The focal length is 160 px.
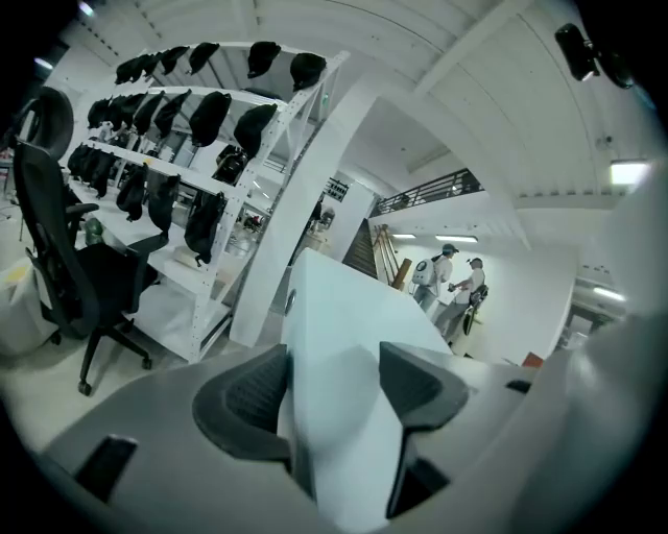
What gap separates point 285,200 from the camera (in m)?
0.987

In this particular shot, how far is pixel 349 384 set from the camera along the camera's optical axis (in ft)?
0.266

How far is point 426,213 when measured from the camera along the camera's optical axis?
381.6 cm

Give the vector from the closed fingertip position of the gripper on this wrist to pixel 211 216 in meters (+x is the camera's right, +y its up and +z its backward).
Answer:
(-0.452, 0.240, -0.372)

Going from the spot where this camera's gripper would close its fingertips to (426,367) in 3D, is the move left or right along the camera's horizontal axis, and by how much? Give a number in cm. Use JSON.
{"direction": "right", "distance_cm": 3.4}

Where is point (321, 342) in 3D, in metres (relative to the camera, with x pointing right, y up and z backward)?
(-0.007, -0.049, -0.097)

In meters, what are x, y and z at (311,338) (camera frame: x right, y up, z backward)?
(-0.013, -0.046, -0.096)

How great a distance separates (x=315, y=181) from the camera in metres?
1.041

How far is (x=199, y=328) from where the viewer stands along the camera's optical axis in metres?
0.596

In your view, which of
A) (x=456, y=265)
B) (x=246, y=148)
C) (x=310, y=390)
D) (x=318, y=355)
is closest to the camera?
(x=310, y=390)

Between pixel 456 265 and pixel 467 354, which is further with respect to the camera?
pixel 456 265

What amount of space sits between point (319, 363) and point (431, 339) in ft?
0.439

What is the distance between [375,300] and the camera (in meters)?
0.147

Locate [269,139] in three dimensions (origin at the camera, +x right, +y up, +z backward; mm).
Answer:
(-249, 510, -501)

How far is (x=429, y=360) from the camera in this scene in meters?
0.062

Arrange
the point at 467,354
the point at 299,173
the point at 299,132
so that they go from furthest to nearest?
the point at 467,354, the point at 299,173, the point at 299,132

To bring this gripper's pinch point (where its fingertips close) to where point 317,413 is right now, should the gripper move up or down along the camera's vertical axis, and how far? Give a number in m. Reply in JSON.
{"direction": "down", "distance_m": 0.018}

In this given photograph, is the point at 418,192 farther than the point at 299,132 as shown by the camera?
Yes

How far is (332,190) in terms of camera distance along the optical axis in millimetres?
6262

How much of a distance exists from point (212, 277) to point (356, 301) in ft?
2.242

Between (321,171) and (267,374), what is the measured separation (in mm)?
1221

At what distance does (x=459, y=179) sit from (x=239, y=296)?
4.884 metres

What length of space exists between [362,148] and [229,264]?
6.821 m

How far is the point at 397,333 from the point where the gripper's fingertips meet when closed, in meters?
0.052

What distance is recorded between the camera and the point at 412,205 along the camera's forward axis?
13.846 feet

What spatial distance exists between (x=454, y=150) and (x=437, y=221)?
286.4 cm

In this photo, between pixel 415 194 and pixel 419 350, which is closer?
pixel 419 350
